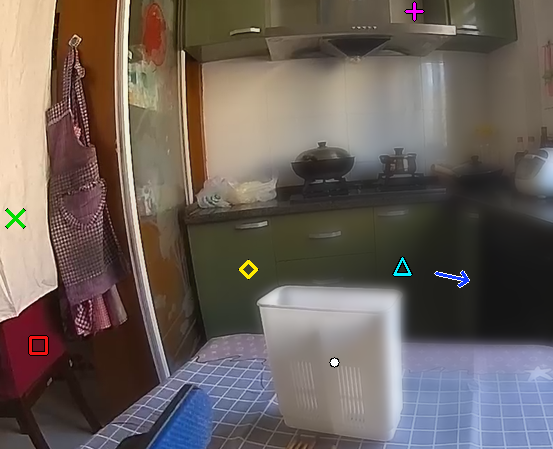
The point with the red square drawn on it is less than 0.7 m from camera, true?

no

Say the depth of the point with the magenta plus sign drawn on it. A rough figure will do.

around 2.2 m

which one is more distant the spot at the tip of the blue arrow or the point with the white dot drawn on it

the spot at the tip of the blue arrow

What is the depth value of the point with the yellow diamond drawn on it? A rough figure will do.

around 2.0 m

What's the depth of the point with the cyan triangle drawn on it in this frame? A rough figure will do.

around 2.0 m

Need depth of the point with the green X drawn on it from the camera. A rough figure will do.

around 1.1 m

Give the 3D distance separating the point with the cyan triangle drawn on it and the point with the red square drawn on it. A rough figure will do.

around 1.6 m

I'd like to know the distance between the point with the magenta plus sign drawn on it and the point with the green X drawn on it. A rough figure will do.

around 2.3 m

